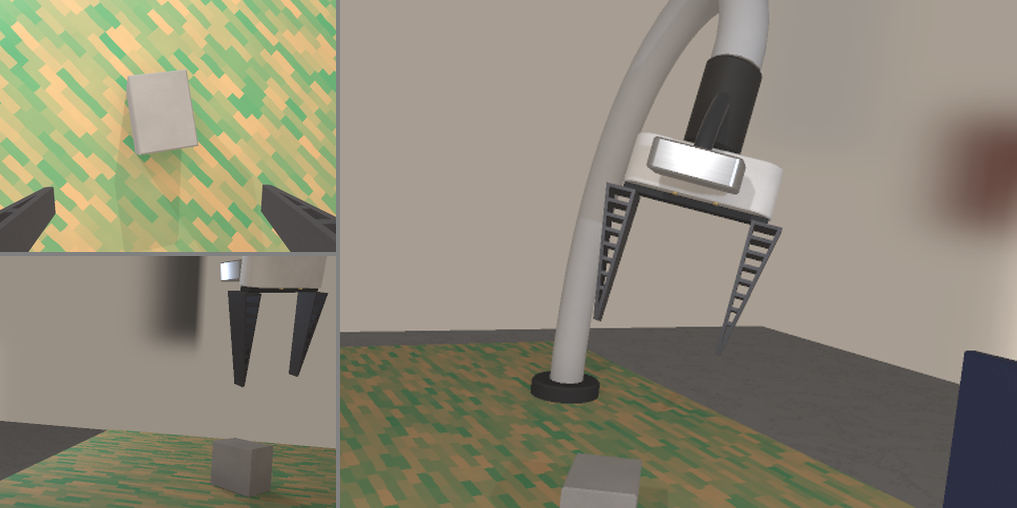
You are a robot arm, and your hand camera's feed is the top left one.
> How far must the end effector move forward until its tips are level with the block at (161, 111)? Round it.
The fingertips would draw level with the block at (161, 111) after a forward move of 10 centimeters.
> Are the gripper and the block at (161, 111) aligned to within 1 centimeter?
no
